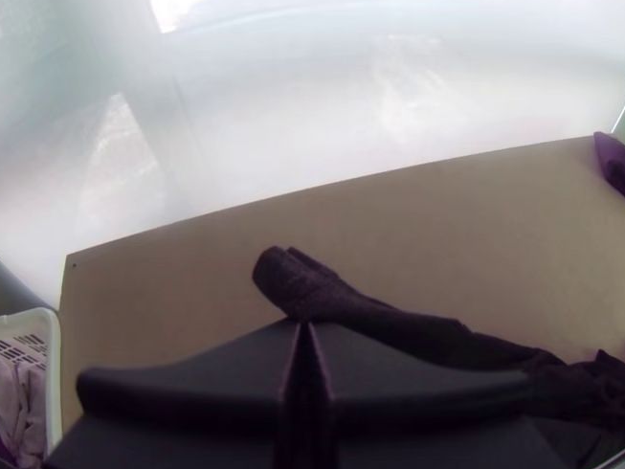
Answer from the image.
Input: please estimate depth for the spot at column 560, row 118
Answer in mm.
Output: 621
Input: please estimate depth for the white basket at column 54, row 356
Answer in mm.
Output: 326
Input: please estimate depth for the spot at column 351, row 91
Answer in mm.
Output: 488
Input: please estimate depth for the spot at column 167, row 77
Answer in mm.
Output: 392
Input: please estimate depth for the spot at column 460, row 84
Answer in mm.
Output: 514
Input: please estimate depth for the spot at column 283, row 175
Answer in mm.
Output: 596
